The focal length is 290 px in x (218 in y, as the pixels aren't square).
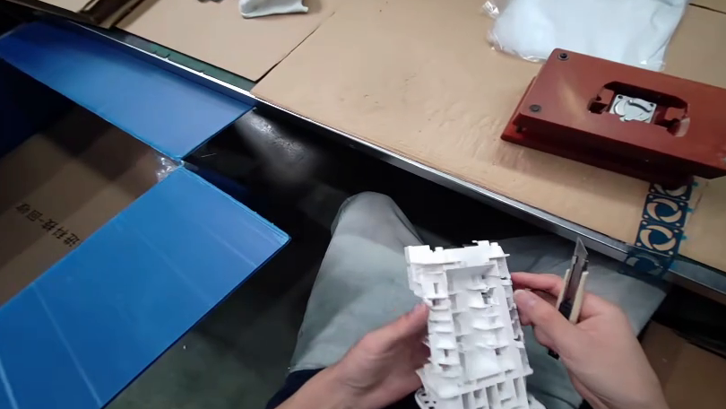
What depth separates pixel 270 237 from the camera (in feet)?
1.047

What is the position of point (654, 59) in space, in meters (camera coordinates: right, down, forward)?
(0.366, -0.244, 0.311)

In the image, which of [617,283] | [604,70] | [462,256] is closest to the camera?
[462,256]

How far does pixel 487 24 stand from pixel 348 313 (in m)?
0.540

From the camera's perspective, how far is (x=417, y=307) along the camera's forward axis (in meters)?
0.217

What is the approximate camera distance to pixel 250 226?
1.093 feet

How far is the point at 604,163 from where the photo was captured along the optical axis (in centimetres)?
28.7

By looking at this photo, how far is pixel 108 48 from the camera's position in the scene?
491 mm

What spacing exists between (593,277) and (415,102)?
1.291 feet

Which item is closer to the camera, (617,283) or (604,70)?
(604,70)

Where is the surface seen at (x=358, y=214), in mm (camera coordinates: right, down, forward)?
(-6, 24, 545)

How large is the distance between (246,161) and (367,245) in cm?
86.2

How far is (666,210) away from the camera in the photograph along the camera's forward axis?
0.882 ft

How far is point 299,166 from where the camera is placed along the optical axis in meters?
1.097

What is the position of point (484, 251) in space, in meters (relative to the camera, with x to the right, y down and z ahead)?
(0.101, 0.051, 0.226)

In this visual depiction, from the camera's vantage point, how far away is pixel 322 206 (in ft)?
3.363

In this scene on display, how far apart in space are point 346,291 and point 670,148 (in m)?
0.425

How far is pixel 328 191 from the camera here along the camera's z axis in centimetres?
104.7

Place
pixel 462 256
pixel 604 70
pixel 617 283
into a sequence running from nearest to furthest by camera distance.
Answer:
1. pixel 462 256
2. pixel 604 70
3. pixel 617 283

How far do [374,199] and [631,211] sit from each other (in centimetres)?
40.4

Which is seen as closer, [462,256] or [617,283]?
[462,256]

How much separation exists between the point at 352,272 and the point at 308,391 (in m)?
0.211
